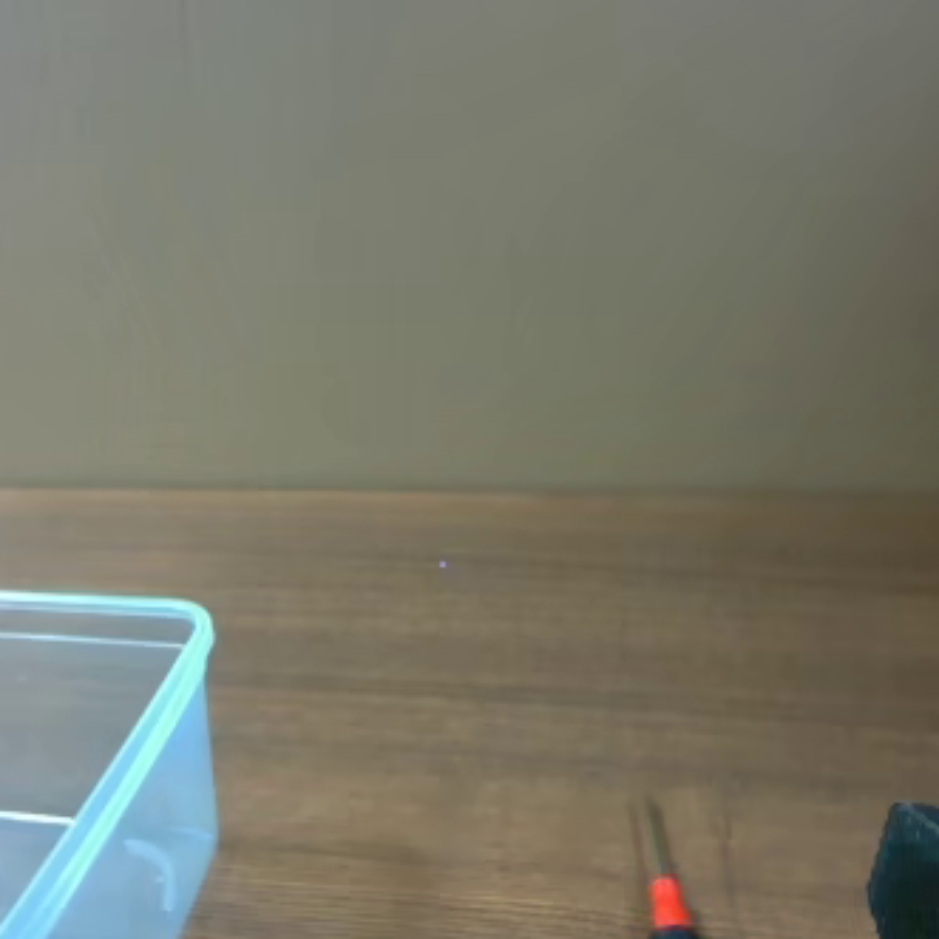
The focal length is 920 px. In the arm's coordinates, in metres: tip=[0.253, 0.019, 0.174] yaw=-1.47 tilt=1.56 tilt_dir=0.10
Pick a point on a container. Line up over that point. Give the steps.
Container: at (32, 713)
Going straight down, the gripper lands: below the image
Gap right in the image ≈ -0.154 m
Gap up in the image ≈ 0.206 m
Image right, in the arm's axes = (cos(yaw), sin(yaw)) = (cos(-1.47), sin(-1.47)) = (0.101, -0.995)
Image up, in the arm's axes = (-sin(yaw), cos(yaw)) = (0.995, 0.101)
Move = gap right * image right + gap up * image up = -0.154 * (0.101, -0.995) + 0.206 * (0.995, 0.101) = (0.189, 0.174) m
Target = tip + move = (0.253, 0.019) + (0.189, 0.174) = (0.442, 0.193) m
Distance to move = sqrt(0.189^2 + 0.174^2) = 0.257 m
Lined up before moving (within 0.02 m)? 0.257 >= 0.02, so no
